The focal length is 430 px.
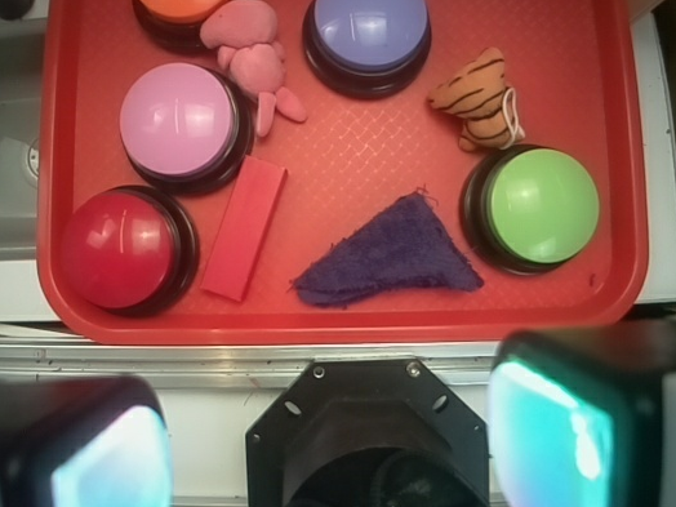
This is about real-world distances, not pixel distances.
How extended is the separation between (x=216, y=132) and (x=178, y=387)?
170mm

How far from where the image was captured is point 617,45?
0.284 metres

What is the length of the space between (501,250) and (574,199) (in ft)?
0.176

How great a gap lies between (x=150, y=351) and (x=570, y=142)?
0.326 metres

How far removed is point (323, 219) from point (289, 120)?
0.072 metres

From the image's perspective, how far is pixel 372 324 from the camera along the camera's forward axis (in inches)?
11.19

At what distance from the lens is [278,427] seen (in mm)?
260

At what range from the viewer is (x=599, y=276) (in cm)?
29.5

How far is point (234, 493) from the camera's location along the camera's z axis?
0.282m

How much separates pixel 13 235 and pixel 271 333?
0.198 metres

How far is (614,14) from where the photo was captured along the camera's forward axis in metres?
0.284

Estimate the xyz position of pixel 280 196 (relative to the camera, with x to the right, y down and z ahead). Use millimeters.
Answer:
(-39, -38, 287)

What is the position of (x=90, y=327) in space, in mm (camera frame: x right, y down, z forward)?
(-164, 49, 275)

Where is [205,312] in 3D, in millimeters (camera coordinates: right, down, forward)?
(-90, 40, 287)

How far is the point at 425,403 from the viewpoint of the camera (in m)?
0.265

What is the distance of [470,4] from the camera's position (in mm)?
295

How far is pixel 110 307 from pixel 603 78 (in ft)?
1.230

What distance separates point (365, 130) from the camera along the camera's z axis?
11.40 inches
